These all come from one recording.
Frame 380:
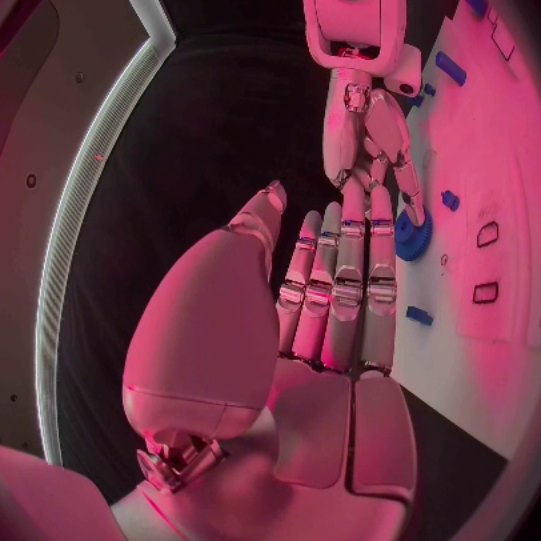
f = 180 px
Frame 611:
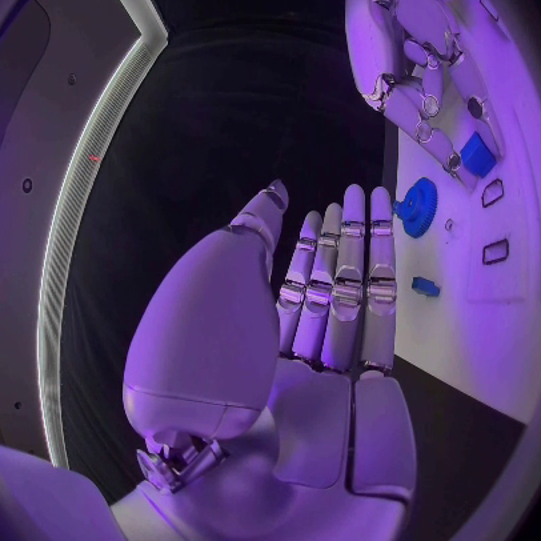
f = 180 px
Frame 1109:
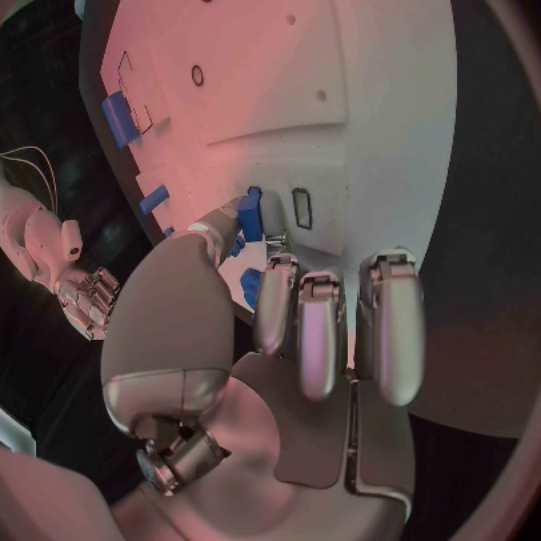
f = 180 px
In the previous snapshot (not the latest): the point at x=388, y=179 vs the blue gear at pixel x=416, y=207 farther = point at x=388, y=179
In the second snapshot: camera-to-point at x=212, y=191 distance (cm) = 57
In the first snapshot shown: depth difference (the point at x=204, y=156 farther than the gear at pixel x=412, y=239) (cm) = 42
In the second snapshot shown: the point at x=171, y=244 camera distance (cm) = 59
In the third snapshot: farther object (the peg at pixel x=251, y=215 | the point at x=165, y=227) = point at x=165, y=227
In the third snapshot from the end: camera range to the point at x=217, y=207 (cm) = 59
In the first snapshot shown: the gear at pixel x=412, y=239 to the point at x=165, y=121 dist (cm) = 99
